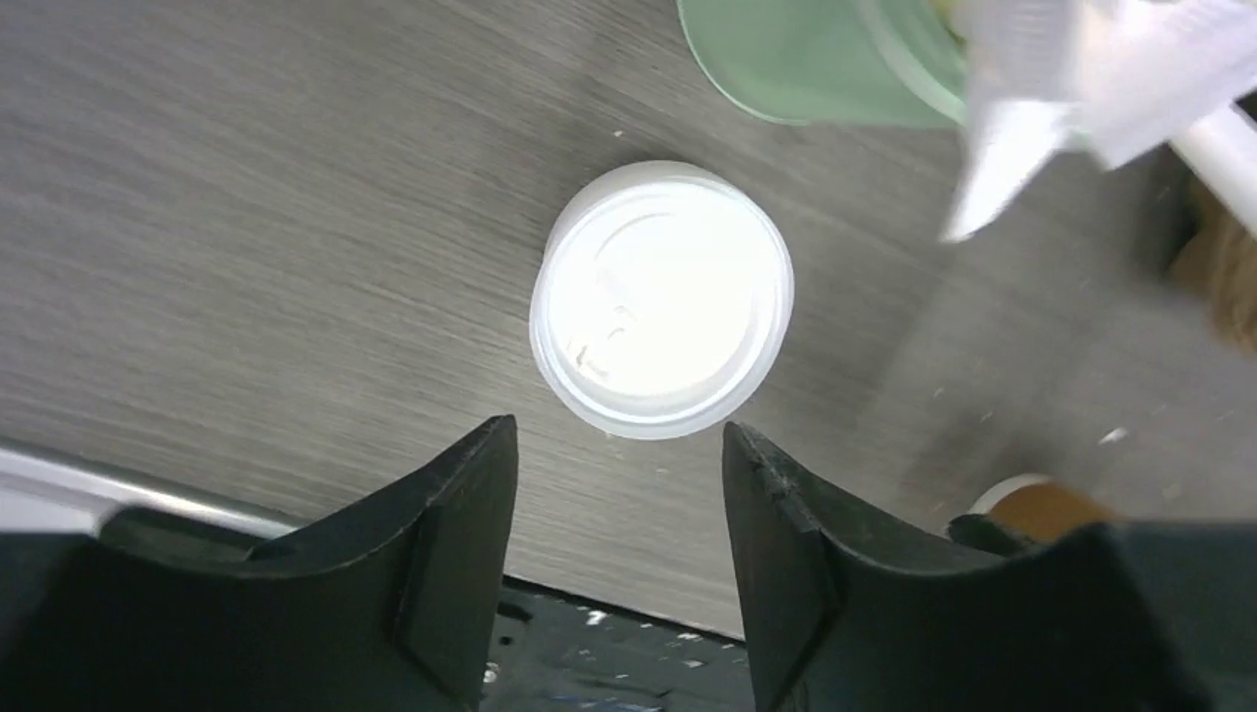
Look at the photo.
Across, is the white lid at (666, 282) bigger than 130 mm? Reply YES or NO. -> NO
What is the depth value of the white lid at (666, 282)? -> Relative to the camera, the white lid at (666, 282) sits at a depth of 22.8 cm.
